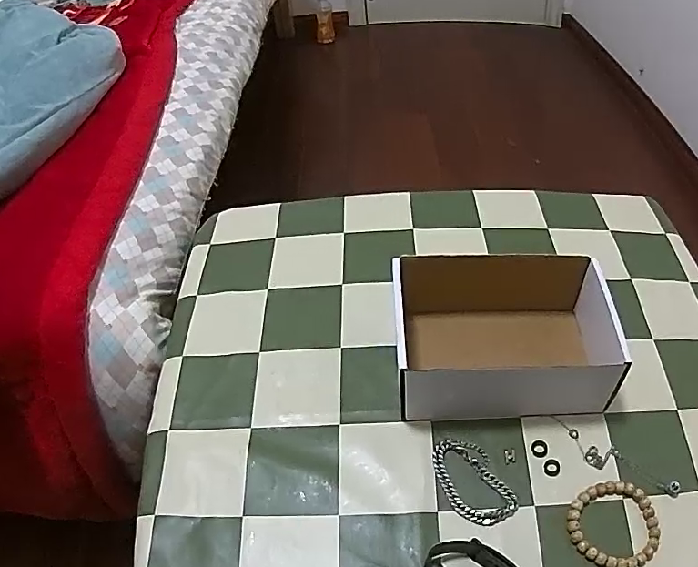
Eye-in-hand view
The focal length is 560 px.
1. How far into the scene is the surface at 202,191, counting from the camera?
Approx. 0.763 meters.
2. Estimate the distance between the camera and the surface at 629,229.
Approx. 0.591 meters.
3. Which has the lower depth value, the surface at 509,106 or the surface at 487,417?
The surface at 487,417.
